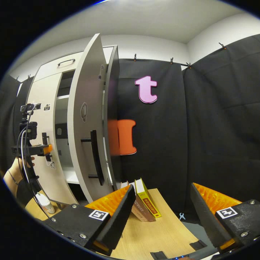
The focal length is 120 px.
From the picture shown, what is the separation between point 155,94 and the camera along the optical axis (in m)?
0.989

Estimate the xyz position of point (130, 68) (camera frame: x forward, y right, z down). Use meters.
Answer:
(0.978, -0.038, -0.667)

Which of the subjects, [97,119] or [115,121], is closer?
[97,119]

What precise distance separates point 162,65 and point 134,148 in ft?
3.189

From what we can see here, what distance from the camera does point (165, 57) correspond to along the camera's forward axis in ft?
5.160

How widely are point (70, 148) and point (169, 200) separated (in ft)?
4.017

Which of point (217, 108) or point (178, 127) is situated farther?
point (178, 127)

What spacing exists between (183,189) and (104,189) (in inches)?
39.44

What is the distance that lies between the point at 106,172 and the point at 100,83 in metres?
0.412

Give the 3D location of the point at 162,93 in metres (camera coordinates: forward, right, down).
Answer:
(0.990, 0.284, -0.390)

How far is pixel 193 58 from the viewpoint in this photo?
4.828ft

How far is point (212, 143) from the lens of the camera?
705mm

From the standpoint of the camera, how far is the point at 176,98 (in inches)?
38.88

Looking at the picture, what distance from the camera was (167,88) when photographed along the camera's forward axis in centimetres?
99.2

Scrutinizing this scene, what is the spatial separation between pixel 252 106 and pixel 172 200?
123.8 centimetres

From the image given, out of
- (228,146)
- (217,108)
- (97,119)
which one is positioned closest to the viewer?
(97,119)

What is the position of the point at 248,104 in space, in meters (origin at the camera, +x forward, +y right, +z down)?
(0.372, 0.643, -0.179)

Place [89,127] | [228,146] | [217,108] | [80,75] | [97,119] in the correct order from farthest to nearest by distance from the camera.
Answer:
[217,108]
[228,146]
[97,119]
[89,127]
[80,75]

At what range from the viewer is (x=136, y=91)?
3.212 ft

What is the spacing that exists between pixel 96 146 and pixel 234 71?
900 mm

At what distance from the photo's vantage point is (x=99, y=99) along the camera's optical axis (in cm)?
43.1

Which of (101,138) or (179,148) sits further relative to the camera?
(179,148)

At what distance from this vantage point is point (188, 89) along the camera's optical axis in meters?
1.003
